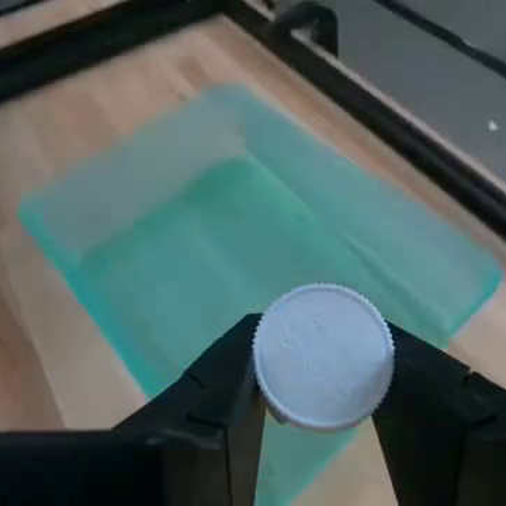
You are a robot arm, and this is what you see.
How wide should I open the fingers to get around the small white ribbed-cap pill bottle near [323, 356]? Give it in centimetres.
2.7 cm.
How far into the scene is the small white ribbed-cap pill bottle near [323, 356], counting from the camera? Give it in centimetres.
8.6 cm.
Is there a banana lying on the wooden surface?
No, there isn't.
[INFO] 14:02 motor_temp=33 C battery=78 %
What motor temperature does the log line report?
33 C
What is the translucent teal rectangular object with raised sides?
It appears to be a shallow plastic tray or bin.
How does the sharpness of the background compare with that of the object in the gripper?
The background is blurrier, while the held object is somewhat sharper.
